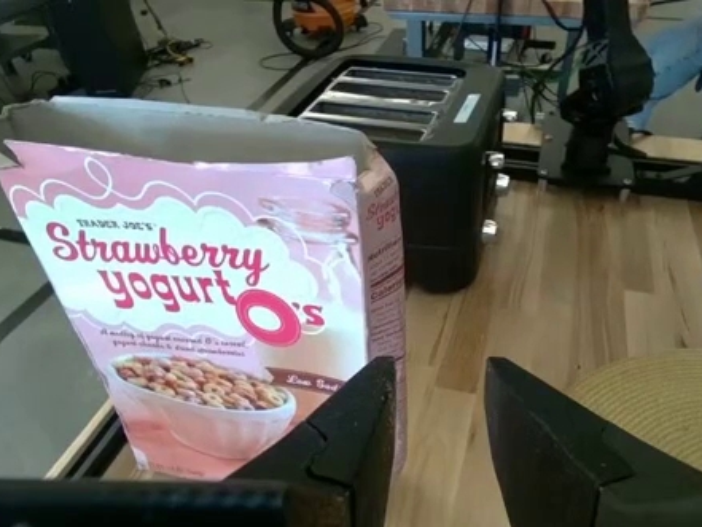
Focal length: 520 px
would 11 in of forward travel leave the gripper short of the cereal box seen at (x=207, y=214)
No.
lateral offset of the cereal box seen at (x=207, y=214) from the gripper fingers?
Should be 9.9 cm to the left.
